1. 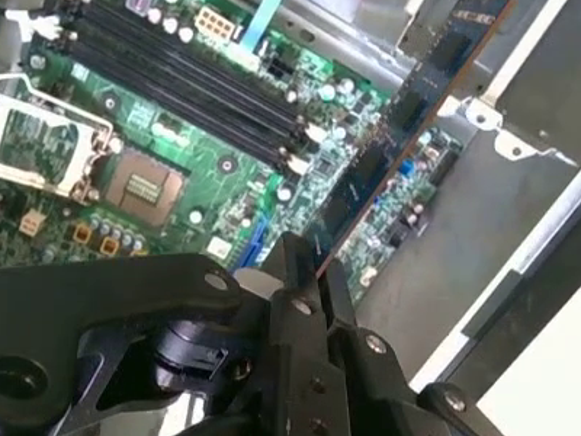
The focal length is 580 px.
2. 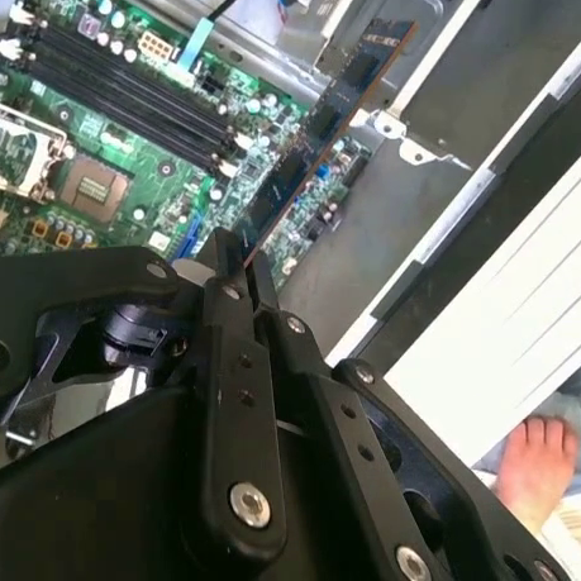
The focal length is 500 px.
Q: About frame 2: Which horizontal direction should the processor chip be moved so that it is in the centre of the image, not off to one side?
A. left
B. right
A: B
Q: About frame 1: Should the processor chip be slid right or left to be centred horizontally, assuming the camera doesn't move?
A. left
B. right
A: B
